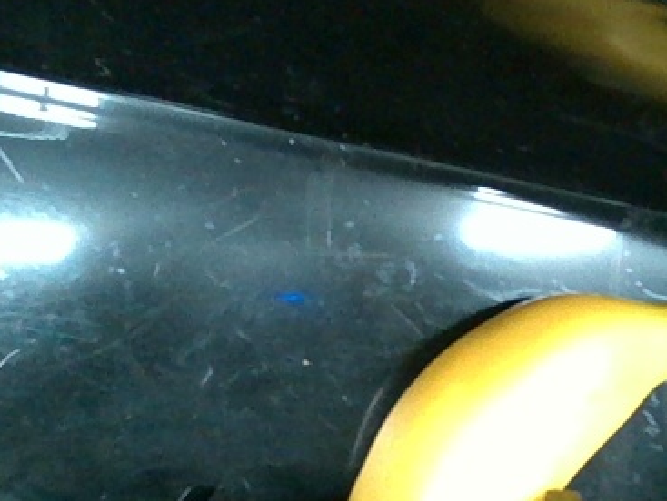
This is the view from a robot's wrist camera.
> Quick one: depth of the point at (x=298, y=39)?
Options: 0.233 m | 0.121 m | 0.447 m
0.121 m
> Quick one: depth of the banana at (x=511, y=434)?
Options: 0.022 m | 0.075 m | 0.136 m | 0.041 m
0.136 m
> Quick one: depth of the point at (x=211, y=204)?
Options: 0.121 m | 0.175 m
0.175 m
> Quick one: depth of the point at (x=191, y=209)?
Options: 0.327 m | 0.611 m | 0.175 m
0.175 m
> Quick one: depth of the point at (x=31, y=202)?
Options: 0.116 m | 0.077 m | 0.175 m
0.175 m
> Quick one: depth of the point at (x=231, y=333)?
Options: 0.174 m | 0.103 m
0.174 m
